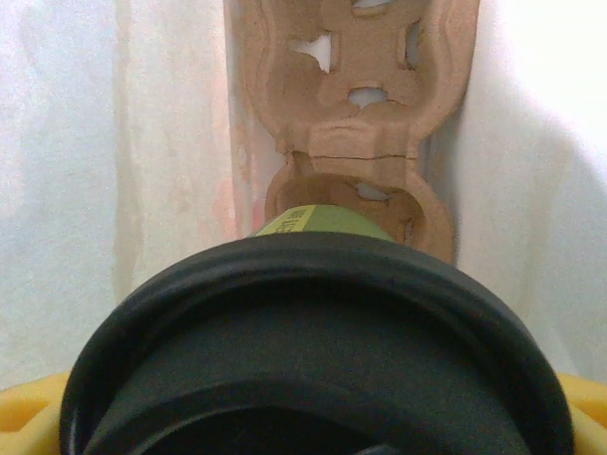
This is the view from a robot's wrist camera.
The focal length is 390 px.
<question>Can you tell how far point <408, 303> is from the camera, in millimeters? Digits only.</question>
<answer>58</answer>
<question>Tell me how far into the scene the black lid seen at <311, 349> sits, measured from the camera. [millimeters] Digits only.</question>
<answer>50</answer>
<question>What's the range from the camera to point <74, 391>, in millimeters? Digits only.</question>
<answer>65</answer>
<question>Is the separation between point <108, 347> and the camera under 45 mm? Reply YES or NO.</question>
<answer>NO</answer>
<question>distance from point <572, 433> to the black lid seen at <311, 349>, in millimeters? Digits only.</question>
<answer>43</answer>
